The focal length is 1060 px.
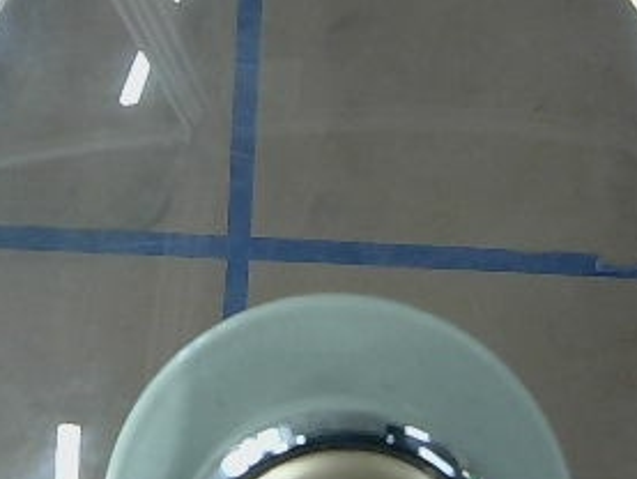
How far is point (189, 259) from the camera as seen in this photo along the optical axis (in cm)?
41.2

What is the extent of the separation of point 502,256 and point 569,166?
0.048m

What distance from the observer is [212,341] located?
0.164 metres

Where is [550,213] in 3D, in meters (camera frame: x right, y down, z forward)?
(0.098, -0.011, 0.454)

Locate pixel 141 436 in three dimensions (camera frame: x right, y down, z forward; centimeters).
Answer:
(-2.7, 3.0, 16.1)

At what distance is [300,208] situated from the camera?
42.6cm

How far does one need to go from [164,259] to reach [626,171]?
17.1 cm

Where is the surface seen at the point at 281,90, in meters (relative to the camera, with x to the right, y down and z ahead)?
(-0.013, -0.053, 0.376)

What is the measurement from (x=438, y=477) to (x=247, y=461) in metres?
0.025

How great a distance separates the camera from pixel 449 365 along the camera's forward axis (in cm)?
16.5

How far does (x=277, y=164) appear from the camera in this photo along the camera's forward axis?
40.1 centimetres

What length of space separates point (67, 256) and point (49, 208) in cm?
2.0

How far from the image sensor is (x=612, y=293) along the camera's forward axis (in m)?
0.466

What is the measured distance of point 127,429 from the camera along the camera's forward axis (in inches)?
6.39

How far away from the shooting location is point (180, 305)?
41.1 centimetres

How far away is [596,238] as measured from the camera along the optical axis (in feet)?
1.483
